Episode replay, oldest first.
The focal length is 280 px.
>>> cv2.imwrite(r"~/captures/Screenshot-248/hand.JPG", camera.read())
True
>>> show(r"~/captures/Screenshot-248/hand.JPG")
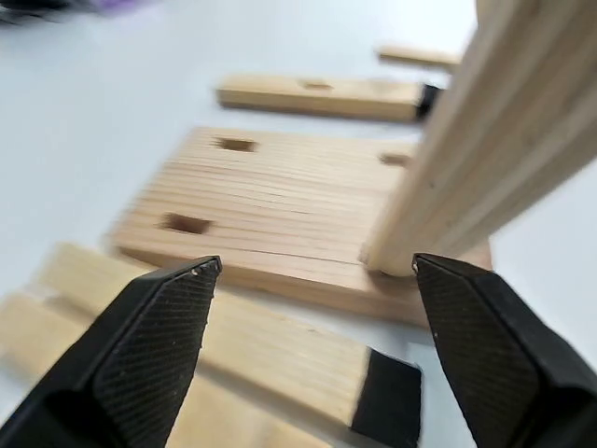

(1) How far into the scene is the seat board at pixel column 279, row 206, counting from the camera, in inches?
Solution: 7.5 inches
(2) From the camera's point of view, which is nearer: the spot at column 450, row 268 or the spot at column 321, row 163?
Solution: the spot at column 450, row 268
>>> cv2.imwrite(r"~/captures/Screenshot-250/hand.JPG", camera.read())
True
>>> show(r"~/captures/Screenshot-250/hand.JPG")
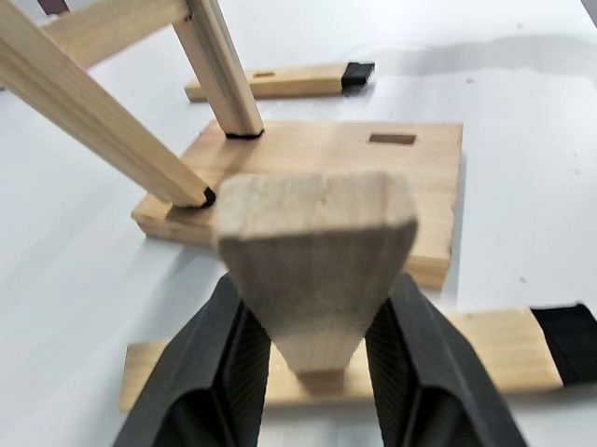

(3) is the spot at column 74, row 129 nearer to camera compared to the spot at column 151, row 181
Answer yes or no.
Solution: yes
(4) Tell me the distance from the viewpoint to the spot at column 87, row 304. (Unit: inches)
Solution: 7.4 inches
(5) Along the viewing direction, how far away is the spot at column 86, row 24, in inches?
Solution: 5.4 inches
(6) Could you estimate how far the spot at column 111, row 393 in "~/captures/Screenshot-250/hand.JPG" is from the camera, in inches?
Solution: 6.0 inches
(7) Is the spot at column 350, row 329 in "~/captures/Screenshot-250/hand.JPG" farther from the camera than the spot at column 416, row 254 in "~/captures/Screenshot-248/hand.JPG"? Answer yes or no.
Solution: no
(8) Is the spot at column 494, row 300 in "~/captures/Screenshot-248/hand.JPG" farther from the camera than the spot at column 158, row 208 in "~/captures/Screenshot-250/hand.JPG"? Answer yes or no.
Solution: no
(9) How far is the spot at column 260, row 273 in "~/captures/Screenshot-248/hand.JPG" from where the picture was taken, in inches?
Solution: 6.5 inches
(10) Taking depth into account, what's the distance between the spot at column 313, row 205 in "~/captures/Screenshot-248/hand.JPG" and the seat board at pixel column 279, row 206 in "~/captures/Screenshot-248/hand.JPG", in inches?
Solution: 0.9 inches
